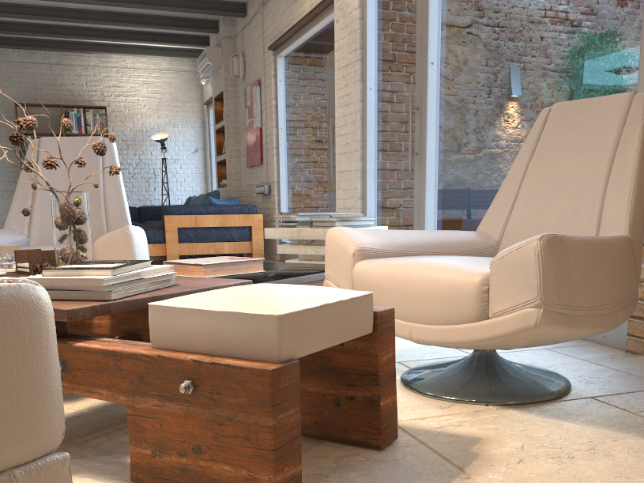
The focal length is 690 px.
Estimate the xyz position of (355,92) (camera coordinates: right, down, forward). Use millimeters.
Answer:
(268, -1137, 5614)

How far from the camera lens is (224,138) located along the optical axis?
10391mm

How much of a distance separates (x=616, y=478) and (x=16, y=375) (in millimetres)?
1266

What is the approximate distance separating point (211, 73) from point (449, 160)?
654 cm

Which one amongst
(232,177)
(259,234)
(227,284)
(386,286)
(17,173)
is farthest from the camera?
(17,173)

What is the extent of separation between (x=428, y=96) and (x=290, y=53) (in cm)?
338

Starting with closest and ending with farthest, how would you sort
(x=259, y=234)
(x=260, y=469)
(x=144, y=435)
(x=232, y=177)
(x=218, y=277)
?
(x=260, y=469)
(x=144, y=435)
(x=218, y=277)
(x=259, y=234)
(x=232, y=177)

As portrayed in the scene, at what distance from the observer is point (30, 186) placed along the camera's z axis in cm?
384

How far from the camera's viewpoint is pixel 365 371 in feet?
5.54

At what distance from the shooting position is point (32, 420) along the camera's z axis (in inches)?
35.7

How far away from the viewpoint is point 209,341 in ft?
4.64

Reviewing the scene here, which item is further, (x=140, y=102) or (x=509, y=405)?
(x=140, y=102)

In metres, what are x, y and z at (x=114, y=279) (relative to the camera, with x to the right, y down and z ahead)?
(-0.52, 0.10, 1.74)

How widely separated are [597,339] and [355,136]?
3075 mm

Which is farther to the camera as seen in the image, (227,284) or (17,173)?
(17,173)

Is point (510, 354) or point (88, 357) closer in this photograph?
point (88, 357)

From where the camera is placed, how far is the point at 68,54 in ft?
37.8

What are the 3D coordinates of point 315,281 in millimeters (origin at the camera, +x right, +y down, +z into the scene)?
(-26, 171, 2919)

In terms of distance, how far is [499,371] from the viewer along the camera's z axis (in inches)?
88.3

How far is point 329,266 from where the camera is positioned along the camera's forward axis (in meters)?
2.52

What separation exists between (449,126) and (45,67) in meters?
8.89

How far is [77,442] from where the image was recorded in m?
1.79

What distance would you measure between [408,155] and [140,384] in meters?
3.46
